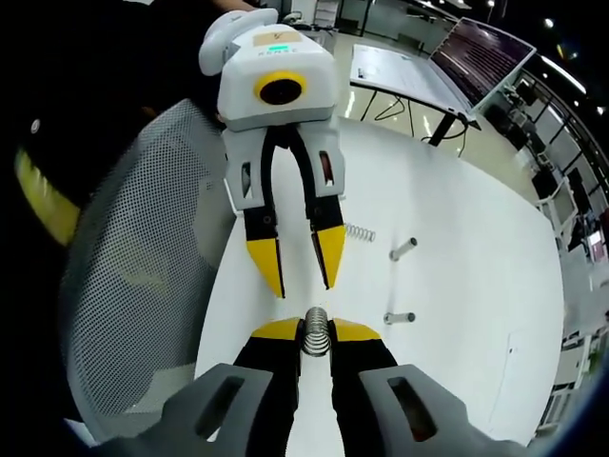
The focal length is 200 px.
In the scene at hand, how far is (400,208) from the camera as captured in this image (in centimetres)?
31.9

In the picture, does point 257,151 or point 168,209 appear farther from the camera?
point 168,209

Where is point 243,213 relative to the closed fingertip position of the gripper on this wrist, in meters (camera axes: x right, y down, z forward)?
(-0.053, -0.075, 0.011)

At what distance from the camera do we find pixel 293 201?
1.001 ft

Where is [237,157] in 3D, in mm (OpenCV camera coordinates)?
(-53, -53, 129)

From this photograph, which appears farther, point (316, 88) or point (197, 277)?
point (197, 277)

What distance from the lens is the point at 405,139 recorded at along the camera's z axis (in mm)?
411

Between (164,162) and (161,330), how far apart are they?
0.204 metres

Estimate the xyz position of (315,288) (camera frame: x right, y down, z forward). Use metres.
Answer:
(0.004, 0.071, 0.253)

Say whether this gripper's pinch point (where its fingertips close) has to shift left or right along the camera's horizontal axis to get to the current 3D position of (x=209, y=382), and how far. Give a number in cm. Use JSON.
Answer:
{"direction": "left", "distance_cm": 3.8}

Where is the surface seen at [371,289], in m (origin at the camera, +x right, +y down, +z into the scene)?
(0.080, 0.077, 0.258)

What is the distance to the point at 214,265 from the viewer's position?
0.276 m

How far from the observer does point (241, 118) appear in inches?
4.19

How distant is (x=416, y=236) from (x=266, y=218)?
0.855ft

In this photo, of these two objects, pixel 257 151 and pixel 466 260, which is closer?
pixel 257 151

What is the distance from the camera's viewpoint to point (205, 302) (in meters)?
0.257

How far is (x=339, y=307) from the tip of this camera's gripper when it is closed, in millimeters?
128

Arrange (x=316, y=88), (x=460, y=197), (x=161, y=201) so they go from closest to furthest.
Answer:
1. (x=316, y=88)
2. (x=161, y=201)
3. (x=460, y=197)

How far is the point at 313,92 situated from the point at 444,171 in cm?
42.6

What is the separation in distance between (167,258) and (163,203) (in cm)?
6.6

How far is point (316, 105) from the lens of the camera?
10.7 centimetres

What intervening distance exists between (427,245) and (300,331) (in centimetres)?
27.8

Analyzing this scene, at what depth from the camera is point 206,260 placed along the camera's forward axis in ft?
0.852

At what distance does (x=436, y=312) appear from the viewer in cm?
24.8

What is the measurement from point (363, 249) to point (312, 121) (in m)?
0.197

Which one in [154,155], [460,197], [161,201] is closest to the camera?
[154,155]

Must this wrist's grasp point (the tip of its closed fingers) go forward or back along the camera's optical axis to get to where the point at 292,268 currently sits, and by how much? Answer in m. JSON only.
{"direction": "forward", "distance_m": 0.136}
